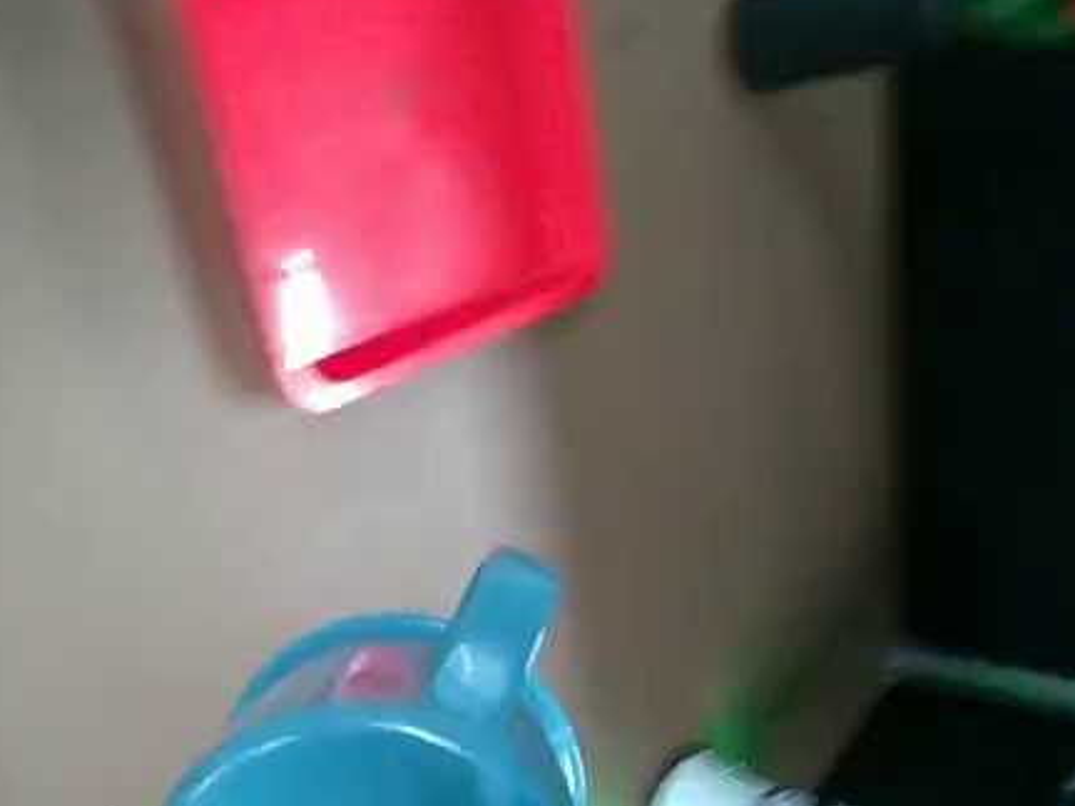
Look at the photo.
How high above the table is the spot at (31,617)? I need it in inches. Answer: 0.0 inches
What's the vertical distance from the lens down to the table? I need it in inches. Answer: 18.2 inches
